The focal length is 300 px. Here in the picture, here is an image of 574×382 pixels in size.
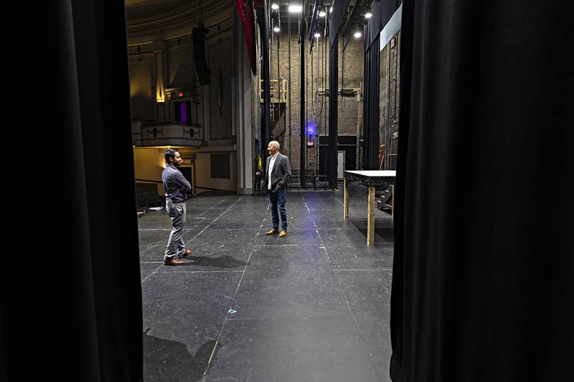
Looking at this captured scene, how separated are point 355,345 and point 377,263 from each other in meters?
2.05

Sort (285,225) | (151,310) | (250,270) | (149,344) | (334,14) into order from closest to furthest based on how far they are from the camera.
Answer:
(149,344), (151,310), (250,270), (285,225), (334,14)

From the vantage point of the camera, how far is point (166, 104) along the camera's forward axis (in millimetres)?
17016

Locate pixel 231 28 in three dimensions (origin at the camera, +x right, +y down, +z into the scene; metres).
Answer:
(-2.56, -7.50, 13.91)

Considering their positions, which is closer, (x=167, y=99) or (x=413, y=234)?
(x=413, y=234)

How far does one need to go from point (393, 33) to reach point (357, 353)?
10.3 m

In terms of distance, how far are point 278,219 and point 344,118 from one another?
14.8 metres

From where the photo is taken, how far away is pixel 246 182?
1340 centimetres

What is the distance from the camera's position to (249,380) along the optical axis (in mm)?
1962

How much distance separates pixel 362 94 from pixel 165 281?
706 inches

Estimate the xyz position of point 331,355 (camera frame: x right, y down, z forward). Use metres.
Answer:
(0.32, 1.21, 2.22)

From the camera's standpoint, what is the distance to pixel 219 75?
48.7 feet

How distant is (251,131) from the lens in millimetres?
13609

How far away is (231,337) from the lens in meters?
2.46

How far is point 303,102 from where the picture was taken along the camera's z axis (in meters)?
14.1

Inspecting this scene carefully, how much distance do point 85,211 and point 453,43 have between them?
139cm

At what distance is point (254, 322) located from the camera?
8.82ft

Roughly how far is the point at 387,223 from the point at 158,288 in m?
4.99

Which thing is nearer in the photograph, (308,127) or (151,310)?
(151,310)

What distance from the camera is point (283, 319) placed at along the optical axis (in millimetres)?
2754

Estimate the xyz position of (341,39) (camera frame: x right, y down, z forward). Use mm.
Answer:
(3301, -9149, 18172)

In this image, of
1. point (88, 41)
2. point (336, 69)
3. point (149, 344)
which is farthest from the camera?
point (336, 69)

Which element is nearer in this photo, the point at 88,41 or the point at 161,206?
the point at 88,41
